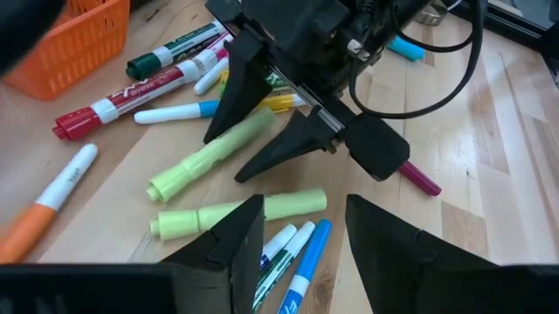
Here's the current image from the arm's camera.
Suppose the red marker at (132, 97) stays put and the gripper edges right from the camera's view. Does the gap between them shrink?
No
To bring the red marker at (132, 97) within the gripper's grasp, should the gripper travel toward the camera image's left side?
Yes
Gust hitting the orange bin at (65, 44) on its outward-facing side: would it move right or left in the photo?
Right
